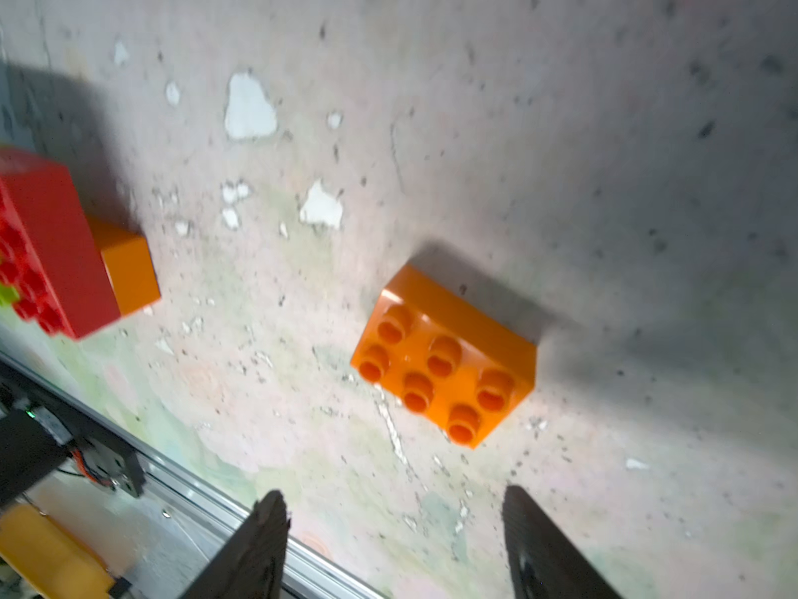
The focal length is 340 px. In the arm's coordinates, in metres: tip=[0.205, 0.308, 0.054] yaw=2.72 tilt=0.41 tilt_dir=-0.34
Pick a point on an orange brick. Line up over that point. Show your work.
Orange brick: at (436, 352)
Where the gripper would land: (432, 397)
Gap right in the picture ≈ 0.006 m
Gap up in the picture ≈ 0.037 m
Picture right, in the arm's axes = (cos(yaw), sin(yaw)) = (cos(2.72), sin(2.72)) = (-0.912, 0.409)
Picture up, in the arm's axes = (-sin(yaw), cos(yaw)) = (-0.409, -0.912)
Move = gap right · picture right + gap up · picture up = 0.006 · (-0.912, 0.409) + 0.037 · (-0.409, -0.912) = (-0.021, -0.031) m
New position = tip + move = (0.205, 0.308) + (-0.021, -0.031) = (0.184, 0.277) m
Distance to move = √((-0.021)² + (-0.031)²) = 0.037 m
Lined up before moving (within 0.02 m)? 0.037 ≥ 0.02, so no
